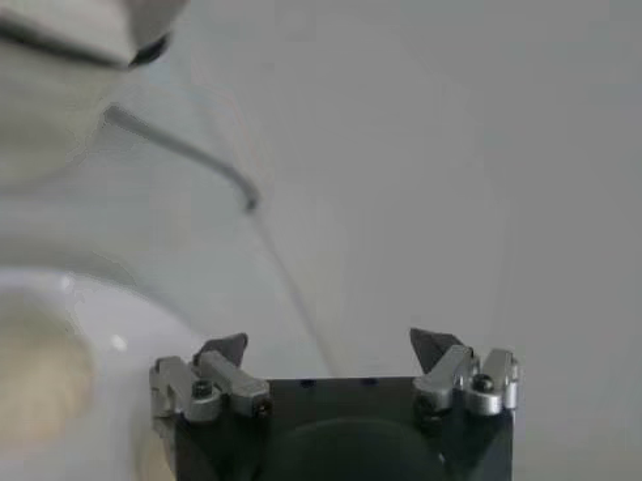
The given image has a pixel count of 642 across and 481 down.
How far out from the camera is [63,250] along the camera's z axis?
0.35 m

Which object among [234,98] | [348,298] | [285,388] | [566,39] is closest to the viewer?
[285,388]

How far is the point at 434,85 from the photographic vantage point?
1.385 feet

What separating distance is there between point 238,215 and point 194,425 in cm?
41.7

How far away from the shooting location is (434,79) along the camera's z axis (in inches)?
16.61

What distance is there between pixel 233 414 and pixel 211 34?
61.8 centimetres

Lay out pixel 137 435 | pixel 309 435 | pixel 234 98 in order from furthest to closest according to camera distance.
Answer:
pixel 234 98 > pixel 137 435 > pixel 309 435

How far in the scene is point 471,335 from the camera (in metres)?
0.41

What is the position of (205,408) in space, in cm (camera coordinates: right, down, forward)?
(-3.8, 5.6, 14.1)

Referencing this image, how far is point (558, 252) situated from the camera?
36.1 centimetres

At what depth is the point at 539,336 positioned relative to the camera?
1.224 feet

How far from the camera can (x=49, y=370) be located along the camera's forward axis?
0.28 metres

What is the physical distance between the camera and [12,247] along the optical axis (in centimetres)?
31.6

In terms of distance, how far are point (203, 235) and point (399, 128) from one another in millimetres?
240

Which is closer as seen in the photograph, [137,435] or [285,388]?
[285,388]

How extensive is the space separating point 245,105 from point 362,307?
31.9 centimetres

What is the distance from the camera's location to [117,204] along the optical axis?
41.1 cm

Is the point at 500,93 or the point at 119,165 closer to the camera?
the point at 500,93

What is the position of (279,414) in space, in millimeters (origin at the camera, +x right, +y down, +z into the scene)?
(-15, 61, 148)

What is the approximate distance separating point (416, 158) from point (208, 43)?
39.1 centimetres

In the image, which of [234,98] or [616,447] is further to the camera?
[234,98]

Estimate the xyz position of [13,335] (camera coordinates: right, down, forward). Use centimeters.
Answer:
(-19.9, 6.1, 27.5)

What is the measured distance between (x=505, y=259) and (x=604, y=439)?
0.17 meters
